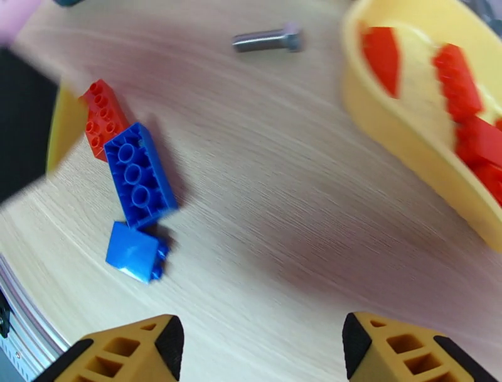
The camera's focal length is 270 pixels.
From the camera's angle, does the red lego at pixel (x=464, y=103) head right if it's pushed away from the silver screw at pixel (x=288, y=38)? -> Yes.
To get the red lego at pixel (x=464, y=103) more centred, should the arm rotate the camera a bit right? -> Yes.
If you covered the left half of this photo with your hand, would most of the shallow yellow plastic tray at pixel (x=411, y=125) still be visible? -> Yes.
